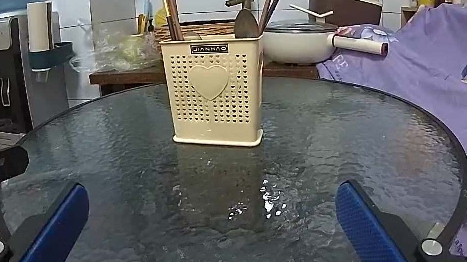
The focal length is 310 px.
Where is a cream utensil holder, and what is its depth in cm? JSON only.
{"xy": [215, 72], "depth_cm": 42.2}
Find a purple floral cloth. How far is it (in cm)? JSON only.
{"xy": [455, 61], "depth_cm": 70.3}
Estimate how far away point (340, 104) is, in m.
0.599
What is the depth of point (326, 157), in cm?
39.4
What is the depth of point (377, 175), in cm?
33.1
